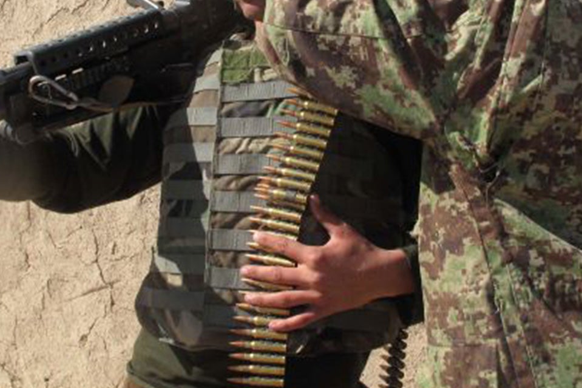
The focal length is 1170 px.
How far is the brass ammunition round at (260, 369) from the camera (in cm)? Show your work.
Endpoints: (227, 374), (286, 367)
Physical size ≈ 10.2 cm
Size in pixels = √((286 − 227)² + (374 − 367)²) = 59 px
Distance = focal length × physical size ÷ size in pixels = 1170 × 10.2 ÷ 59 = 202.3 cm
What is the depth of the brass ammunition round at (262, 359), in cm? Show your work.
Endpoints: (229, 360), (287, 358)
Physical size ≈ 9.9 cm
Size in pixels = √((287 − 229)² + (360 − 358)²) = 58 px
Distance = focal length × physical size ÷ size in pixels = 1170 × 9.9 ÷ 58 = 199.7 cm
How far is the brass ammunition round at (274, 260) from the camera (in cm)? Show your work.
Endpoints: (247, 258), (294, 263)
Physical size ≈ 8.0 cm
Size in pixels = √((294 − 247)² + (263 − 258)²) = 47 px
Distance = focal length × physical size ÷ size in pixels = 1170 × 8.0 ÷ 47 = 199.1 cm
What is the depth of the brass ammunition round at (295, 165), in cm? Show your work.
Endpoints: (267, 167), (321, 162)
Physical size ≈ 9.4 cm
Size in pixels = √((321 − 267)² + (167 − 162)²) = 54 px
Distance = focal length × physical size ÷ size in pixels = 1170 × 9.4 ÷ 54 = 203.7 cm
